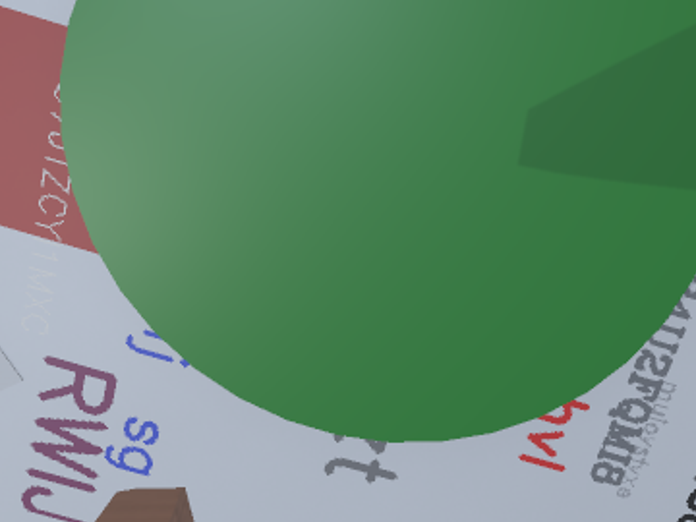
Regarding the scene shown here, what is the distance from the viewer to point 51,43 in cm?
17.0

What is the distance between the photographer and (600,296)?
16.5cm

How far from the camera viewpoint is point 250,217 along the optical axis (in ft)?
0.559

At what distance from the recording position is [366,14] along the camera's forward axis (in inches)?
6.11

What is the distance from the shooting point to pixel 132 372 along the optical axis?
190mm

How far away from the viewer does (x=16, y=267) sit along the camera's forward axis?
0.186m

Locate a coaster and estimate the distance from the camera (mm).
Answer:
[395, 116], 160 mm

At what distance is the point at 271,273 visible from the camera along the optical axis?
174 mm
